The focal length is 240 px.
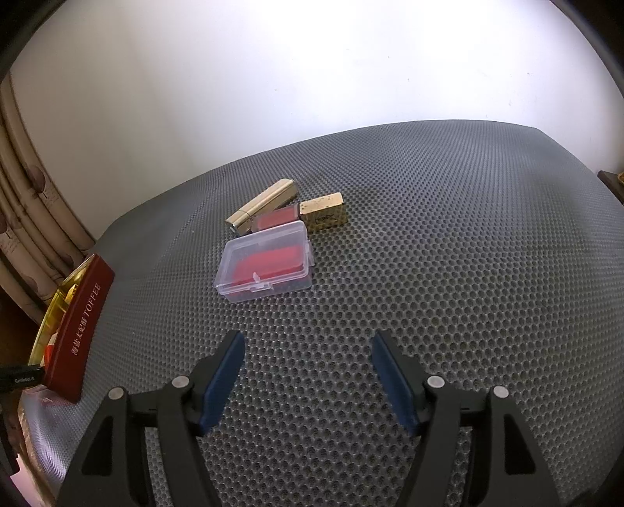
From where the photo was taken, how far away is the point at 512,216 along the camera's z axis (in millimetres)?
145

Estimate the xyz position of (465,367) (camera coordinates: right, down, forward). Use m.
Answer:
(0.082, 0.052, 0.098)

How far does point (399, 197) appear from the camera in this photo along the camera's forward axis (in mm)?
202

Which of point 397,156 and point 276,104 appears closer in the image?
point 397,156

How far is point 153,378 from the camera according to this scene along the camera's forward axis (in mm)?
152

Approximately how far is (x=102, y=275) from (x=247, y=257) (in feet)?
0.992

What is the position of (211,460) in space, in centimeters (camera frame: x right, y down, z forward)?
(-5.7, 11.4, 10.0)

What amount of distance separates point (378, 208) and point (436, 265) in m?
0.078

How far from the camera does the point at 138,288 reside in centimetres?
24.9

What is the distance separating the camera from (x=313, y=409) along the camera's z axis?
0.110m

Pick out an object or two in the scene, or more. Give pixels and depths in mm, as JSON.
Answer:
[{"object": "gold-capped red cosmetic", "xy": [323, 212], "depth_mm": 193}, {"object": "gold tube", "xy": [265, 204], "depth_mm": 233}]

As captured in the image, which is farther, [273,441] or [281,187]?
[281,187]

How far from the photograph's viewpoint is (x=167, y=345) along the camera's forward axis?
0.560 ft

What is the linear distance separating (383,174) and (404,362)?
210 mm

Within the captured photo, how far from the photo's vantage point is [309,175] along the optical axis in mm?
283

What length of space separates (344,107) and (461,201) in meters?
0.296

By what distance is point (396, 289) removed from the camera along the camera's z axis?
0.143m

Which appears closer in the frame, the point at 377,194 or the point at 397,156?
the point at 377,194
